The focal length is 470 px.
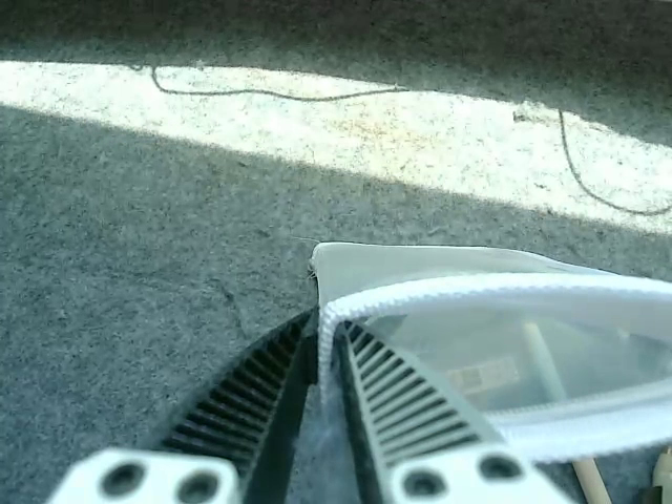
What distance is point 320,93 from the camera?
0.343 metres

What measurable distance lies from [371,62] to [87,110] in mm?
205

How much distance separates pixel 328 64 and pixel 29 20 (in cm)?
22.7

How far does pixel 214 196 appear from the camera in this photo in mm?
318

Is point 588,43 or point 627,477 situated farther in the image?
point 588,43

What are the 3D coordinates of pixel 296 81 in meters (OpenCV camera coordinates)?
(-0.028, -0.123, 0.346)

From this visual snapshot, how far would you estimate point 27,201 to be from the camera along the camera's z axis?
1.031ft

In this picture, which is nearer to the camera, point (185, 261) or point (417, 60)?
point (185, 261)

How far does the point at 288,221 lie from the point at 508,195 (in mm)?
150

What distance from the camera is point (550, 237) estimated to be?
0.315m

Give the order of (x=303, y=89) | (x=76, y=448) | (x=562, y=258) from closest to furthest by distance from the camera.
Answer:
1. (x=76, y=448)
2. (x=562, y=258)
3. (x=303, y=89)

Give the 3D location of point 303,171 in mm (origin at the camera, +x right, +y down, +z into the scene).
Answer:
(-21, -54, 325)

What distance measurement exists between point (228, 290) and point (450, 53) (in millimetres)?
238

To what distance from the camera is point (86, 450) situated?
0.890ft

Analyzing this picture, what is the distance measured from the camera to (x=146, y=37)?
0.353 m

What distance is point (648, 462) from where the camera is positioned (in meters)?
0.275

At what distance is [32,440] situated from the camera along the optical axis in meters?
0.273

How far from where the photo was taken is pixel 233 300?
11.73 inches

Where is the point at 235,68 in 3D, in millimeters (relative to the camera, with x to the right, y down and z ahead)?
(-73, -133, 347)

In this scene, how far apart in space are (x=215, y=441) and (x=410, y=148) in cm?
27.8

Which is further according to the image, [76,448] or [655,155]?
[655,155]

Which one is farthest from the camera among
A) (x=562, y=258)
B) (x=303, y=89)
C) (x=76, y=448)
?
(x=303, y=89)

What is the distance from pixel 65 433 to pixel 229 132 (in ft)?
0.697
